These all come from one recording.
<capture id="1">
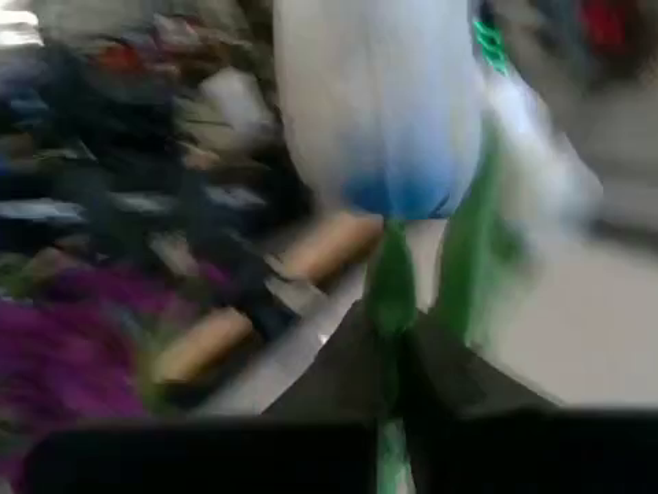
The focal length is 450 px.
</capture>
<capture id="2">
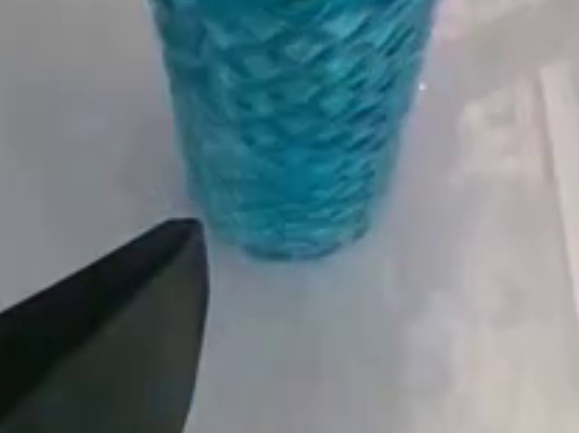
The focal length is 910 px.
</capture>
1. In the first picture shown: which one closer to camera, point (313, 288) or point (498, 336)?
Of point (313, 288) and point (498, 336), the camera is closer to point (498, 336).
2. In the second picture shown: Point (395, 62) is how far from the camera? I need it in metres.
The distance between the lens and point (395, 62) is 0.170 m.
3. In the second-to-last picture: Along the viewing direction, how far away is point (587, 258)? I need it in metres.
The z-distance from the camera to point (587, 258) is 0.522 m.
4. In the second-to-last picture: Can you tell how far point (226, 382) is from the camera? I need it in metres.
The scene depth at point (226, 382) is 0.658 m.
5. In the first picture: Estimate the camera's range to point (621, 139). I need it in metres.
Point (621, 139) sits 2.002 m from the camera.
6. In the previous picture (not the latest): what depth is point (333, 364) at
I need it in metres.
Point (333, 364) sits 0.070 m from the camera.
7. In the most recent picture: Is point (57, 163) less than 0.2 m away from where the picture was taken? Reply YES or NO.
NO.
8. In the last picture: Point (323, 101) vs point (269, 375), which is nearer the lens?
From the camera's viewpoint, the closer of point (323, 101) and point (269, 375) is point (323, 101).
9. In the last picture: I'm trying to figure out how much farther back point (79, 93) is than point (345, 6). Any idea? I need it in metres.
The front-to-back separation from point (345, 6) back to point (79, 93) is 0.119 m.
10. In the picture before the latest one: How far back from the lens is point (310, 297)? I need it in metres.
The z-distance from the camera to point (310, 297) is 0.689 m.
